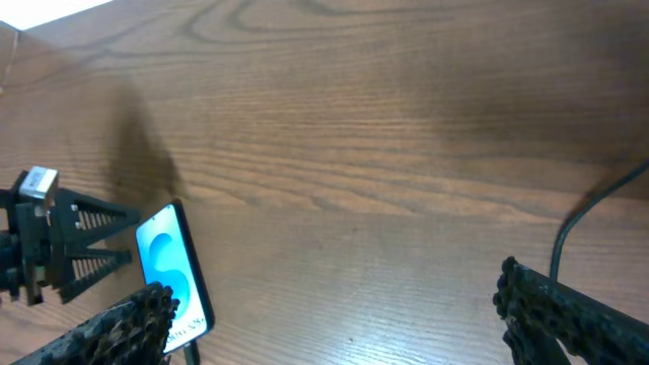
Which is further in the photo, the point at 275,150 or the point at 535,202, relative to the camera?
the point at 275,150

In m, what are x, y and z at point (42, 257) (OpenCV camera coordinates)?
(-0.251, 0.068, 0.292)

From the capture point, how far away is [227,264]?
35.6 centimetres

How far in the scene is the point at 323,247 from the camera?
31.5 centimetres

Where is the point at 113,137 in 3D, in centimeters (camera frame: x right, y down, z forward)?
(-31.2, -6.5, 49.0)

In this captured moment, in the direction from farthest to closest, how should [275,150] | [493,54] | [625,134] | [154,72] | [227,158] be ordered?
1. [154,72]
2. [227,158]
3. [275,150]
4. [493,54]
5. [625,134]

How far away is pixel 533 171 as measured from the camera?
0.257 metres

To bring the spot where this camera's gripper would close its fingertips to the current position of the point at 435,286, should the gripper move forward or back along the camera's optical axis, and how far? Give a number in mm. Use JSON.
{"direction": "forward", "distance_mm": 173}

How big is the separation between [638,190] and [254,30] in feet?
1.345

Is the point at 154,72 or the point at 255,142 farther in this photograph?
the point at 154,72

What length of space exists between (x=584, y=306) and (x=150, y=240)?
424mm

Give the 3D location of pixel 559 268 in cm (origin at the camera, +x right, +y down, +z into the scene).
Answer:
(17.3, 6.4, 23.7)

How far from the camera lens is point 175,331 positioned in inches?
13.95

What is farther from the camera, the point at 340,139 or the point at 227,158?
the point at 227,158

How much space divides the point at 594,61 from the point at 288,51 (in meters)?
0.290

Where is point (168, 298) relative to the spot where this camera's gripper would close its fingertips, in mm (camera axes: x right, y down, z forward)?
(-44, 0, 1)

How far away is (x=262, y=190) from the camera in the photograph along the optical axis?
35.8 centimetres

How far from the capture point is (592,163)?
0.794 feet

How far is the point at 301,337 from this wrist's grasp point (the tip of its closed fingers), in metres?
0.238

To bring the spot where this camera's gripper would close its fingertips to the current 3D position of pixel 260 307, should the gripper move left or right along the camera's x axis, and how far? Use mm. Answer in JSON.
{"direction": "left", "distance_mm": 61}

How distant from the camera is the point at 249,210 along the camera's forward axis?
359 mm

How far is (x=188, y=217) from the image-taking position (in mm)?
394

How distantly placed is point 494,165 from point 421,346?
0.158 meters

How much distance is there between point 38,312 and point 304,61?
1.713 ft

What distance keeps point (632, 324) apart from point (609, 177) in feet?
0.758

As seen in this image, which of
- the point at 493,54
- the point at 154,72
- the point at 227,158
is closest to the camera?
the point at 493,54

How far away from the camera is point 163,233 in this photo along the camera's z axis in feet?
1.283
